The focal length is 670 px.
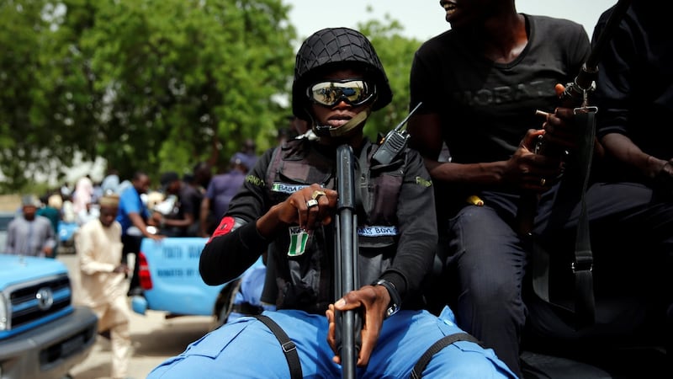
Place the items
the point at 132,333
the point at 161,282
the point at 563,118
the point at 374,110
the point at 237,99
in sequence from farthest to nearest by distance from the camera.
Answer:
the point at 237,99 → the point at 132,333 → the point at 161,282 → the point at 374,110 → the point at 563,118

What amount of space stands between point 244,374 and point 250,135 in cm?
2648

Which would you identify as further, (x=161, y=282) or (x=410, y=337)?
(x=161, y=282)

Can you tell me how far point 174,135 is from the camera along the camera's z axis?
95.2 feet

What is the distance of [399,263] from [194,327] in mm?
7836

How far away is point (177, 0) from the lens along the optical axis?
28.0 meters

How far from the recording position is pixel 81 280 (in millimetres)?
6938

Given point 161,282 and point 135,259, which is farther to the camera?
point 135,259

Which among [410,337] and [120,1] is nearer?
[410,337]

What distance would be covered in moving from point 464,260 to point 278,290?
27.3 inches

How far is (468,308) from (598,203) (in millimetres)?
620

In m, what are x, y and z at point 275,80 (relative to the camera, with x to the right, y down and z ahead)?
(-2.71, -4.85, 29.88)

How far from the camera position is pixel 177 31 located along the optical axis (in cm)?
2780

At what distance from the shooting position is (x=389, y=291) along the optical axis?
209cm

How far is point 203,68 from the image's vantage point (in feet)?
92.6

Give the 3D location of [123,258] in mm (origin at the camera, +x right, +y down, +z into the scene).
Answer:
(-3078, 989, 9688)

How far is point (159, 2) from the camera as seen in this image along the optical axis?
90.6 ft

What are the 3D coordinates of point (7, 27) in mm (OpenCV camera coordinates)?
(-16441, -8105, 33594)

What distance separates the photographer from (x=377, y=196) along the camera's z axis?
95.8 inches

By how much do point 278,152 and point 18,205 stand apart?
4883 centimetres

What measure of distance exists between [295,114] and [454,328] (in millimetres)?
1130

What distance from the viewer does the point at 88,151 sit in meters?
33.7

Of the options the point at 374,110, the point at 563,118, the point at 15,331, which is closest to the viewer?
the point at 563,118
